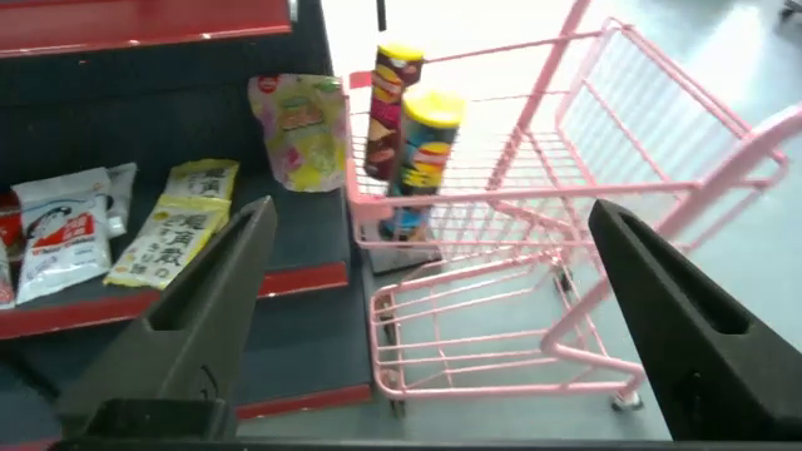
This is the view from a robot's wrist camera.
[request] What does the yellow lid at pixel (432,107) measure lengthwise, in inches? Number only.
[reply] 2.5
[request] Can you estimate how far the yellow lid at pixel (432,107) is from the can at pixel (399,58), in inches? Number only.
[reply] 5.0
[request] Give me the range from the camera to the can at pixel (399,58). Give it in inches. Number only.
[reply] 19.7
